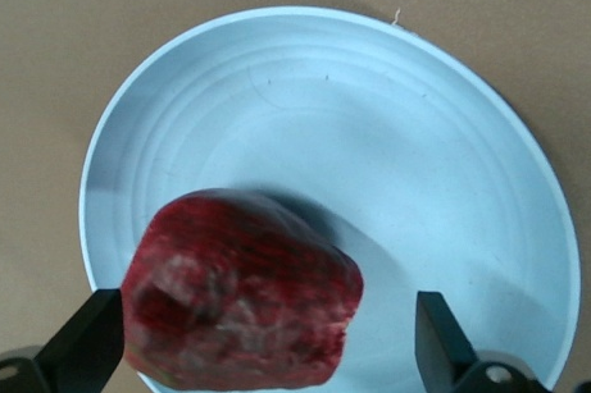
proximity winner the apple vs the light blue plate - the apple
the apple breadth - 0.08 m
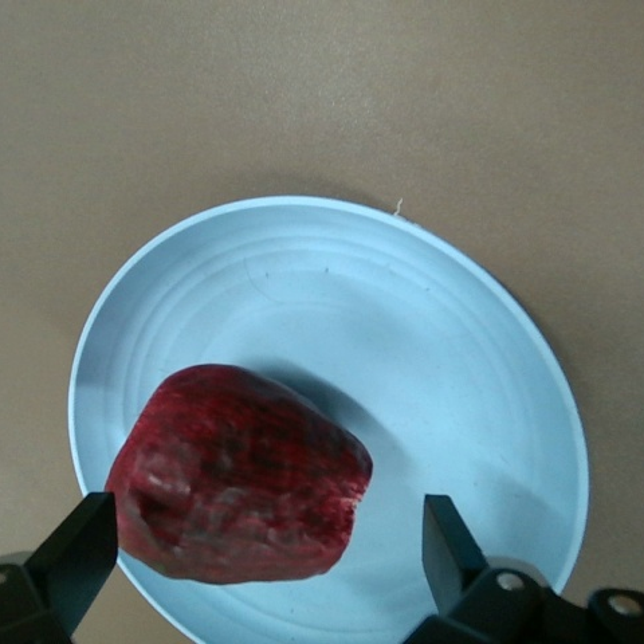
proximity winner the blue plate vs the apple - the apple
